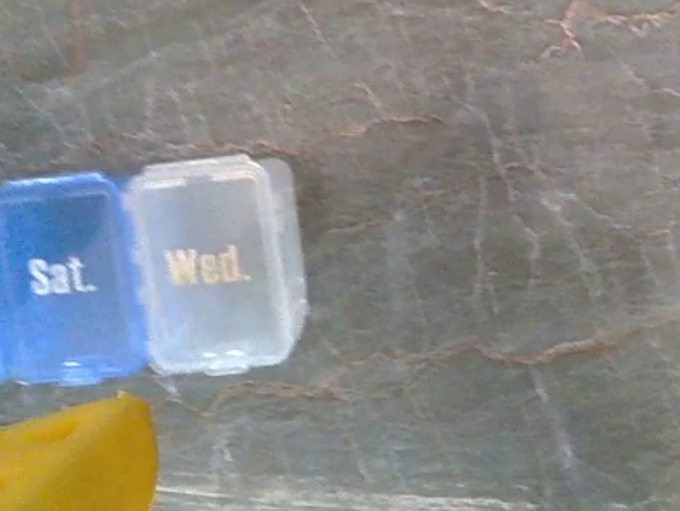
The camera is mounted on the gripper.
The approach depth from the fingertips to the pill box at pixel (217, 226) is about 42mm.
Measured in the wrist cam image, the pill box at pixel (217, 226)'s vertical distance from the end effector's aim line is 8mm up.
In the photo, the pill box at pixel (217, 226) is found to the left of the gripper.
